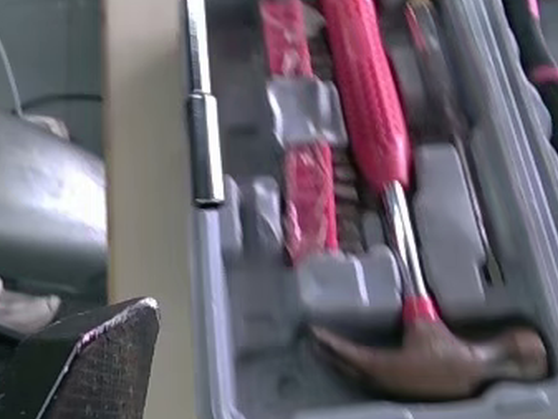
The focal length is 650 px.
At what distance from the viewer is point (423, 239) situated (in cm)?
22.3

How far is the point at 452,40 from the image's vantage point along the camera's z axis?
268 mm

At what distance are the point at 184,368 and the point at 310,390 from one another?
0.045 m

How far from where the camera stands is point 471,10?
0.267 meters

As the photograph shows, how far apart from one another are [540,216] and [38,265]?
0.303 m

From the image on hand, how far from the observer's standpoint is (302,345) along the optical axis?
0.211m

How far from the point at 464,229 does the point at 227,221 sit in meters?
0.083

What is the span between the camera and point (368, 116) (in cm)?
24.6

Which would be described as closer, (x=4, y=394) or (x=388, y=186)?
(x=4, y=394)

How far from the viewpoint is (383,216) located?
0.760ft

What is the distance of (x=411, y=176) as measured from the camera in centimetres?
23.9

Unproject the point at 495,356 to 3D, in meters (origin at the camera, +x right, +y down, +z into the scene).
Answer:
(0.069, 0.047, 0.199)

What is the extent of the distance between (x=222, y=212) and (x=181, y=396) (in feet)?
0.214

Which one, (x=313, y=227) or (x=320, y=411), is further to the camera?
(x=313, y=227)

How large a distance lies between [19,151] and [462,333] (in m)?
0.291

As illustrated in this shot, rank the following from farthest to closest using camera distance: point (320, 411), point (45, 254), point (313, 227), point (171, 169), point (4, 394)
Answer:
point (45, 254), point (171, 169), point (313, 227), point (320, 411), point (4, 394)

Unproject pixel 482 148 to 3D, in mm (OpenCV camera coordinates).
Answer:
(76, -23, 240)

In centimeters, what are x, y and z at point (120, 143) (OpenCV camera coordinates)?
(-6.4, -2.6, 26.9)

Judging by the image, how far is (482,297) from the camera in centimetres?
21.0

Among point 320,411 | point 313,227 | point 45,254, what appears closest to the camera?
point 320,411

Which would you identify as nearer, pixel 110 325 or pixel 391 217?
pixel 110 325

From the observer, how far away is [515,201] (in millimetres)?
221

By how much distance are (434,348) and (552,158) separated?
3.39 inches
